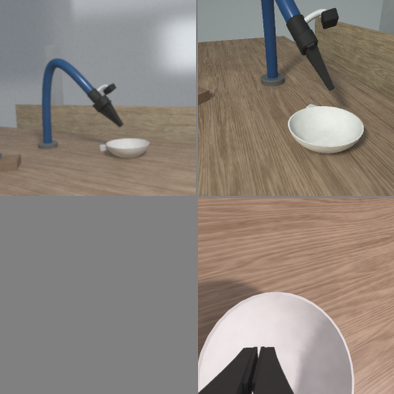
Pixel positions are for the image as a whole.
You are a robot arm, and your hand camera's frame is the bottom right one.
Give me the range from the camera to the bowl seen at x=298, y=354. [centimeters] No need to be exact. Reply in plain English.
From the lens, the bowl seen at x=298, y=354 is about 26 cm away.
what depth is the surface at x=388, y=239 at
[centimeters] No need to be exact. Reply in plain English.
The z-distance from the camera to the surface at x=388, y=239 is 43 cm.
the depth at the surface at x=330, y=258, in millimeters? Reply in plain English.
The surface at x=330, y=258 lies at roughly 342 mm from the camera.
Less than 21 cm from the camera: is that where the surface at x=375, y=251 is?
no
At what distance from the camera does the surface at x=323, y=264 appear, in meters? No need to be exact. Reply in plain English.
From the lens, the surface at x=323, y=264 is about 0.33 m away.
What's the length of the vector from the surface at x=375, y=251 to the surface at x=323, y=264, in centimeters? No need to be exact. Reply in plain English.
Taking depth into account, the surface at x=375, y=251 and the surface at x=323, y=264 are 13 cm apart.
